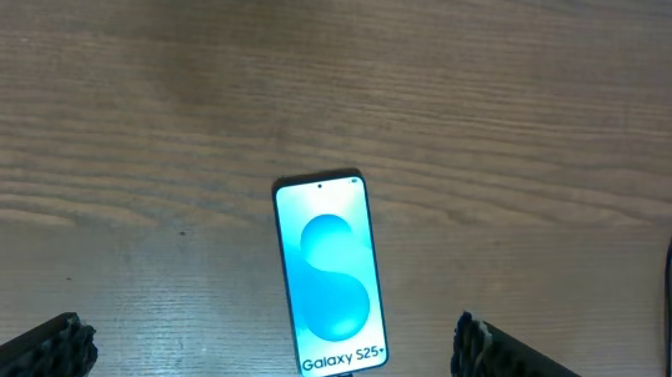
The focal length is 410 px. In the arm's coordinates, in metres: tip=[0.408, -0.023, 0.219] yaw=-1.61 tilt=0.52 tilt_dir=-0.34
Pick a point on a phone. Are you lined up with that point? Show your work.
Phone: at (327, 250)
Where the gripper would land: (227, 251)
Error right in the image ≈ 0.078 m
Error up in the image ≈ 0.001 m
Image right, in the arm's axes = (cos(yaw), sin(yaw)) = (cos(-1.61), sin(-1.61)) = (-0.039, -0.999)
Image up, in the arm's axes = (-sin(yaw), cos(yaw)) = (0.999, -0.039)
Move = error right · image right + error up · image up = 0.078 · (-0.039, -0.999) + 0.001 · (0.999, -0.039) = (-0.002, -0.078) m
Goal = tip + move = (0.408, -0.023) + (-0.002, -0.078) = (0.406, -0.101) m
Distance to move = √((-0.002)² + (-0.078)²) = 0.078 m
Lined up (within 0.02 m)? 0.078 ≥ 0.02, so no
